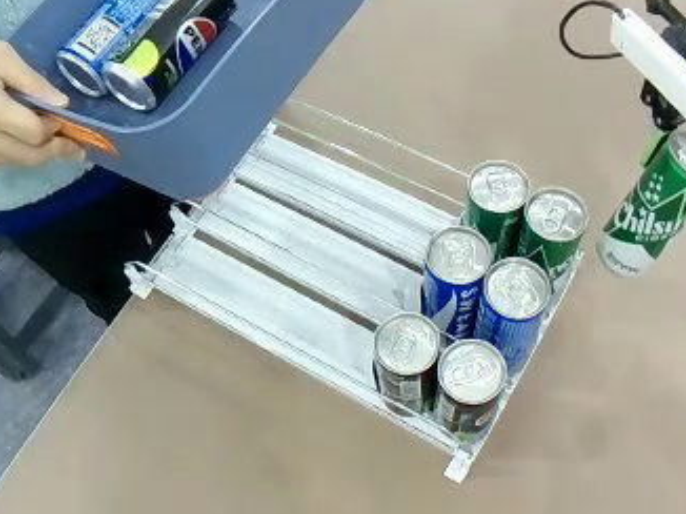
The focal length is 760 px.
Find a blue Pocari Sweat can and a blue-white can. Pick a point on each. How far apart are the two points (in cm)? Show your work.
Blue Pocari Sweat can: pixel (457, 249), depth: about 57.7 cm
Blue-white can: pixel (514, 302), depth: about 55.1 cm
Offset in the image plane: about 5.6 cm
Depth offset = 57.7 - 55.1 = 2.6 cm
Distance = sqrt(offset in the image plane^2 + depth offset^2) = sqrt(5.6^2 + 2.6^2) = 6.2 cm
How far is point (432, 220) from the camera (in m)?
0.74
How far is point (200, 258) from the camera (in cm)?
76.8
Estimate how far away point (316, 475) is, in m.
0.67
